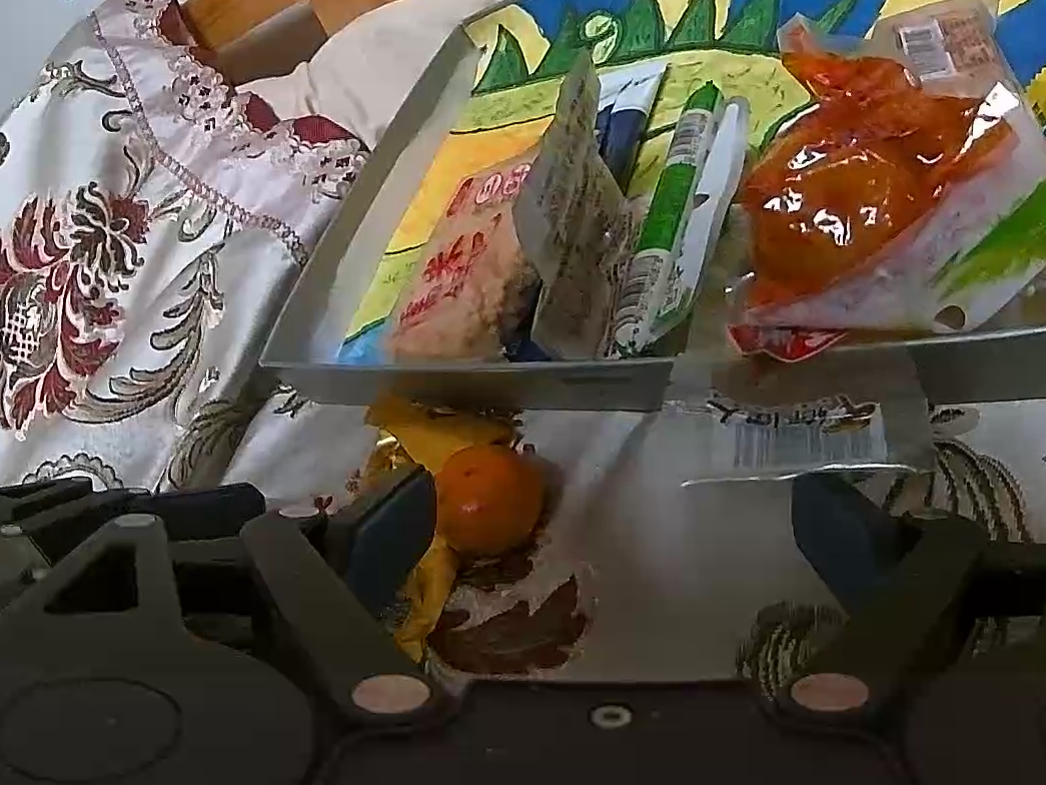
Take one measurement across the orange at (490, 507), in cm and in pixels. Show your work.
Physical size ≈ 3.3 cm
Endpoints: (488, 444), (492, 556)
Size in the image = sqrt((492 - 488)^2 + (556 - 444)^2) = 112 px
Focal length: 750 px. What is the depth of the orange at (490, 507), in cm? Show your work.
Distance from the camera = focal length * physical size / size in the image = 750 * 3.3 / 112 = 22.1 cm
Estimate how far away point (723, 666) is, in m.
0.154
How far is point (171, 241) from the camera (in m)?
0.402
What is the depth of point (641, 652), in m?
0.166
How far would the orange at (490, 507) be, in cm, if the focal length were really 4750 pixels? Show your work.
Distance from the camera = focal length * physical size / size in the image = 4750 * 3.3 / 112 = 140.0 cm
